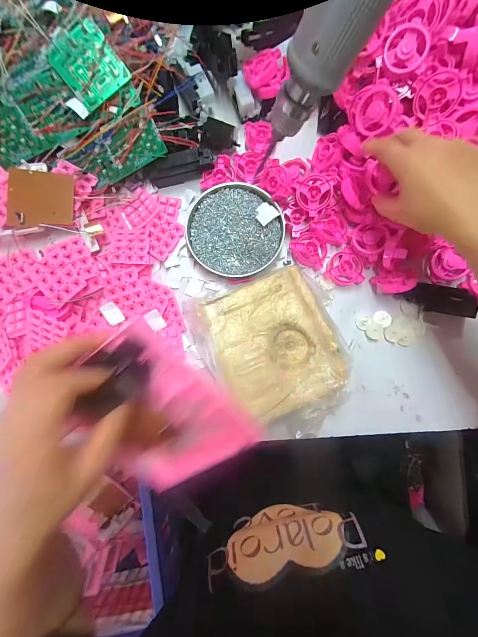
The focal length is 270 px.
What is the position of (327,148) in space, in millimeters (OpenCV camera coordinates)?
(126, -242, 382)

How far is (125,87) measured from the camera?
35.8 centimetres

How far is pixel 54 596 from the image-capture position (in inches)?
9.34

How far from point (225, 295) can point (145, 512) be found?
0.56 metres

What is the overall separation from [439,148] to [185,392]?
34.0 cm

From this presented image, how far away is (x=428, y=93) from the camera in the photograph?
32.4 cm

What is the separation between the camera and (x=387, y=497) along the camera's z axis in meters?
0.35

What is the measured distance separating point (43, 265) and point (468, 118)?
0.55 metres

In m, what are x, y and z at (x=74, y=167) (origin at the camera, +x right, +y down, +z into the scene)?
(-0.225, -0.207, 0.367)

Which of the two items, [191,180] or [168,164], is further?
[191,180]

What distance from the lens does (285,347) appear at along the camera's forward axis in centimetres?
37.6

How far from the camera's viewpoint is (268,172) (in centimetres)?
38.3

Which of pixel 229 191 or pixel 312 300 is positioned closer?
pixel 312 300

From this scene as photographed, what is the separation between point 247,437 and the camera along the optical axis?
0.853 feet

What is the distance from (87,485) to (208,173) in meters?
0.40

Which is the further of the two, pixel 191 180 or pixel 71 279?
pixel 191 180

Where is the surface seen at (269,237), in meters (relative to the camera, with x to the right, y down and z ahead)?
(0.044, -0.115, 0.382)

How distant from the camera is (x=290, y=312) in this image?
364 millimetres

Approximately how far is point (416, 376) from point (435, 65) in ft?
1.28

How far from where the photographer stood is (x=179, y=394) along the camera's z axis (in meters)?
0.24

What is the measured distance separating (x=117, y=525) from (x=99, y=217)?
0.77 meters
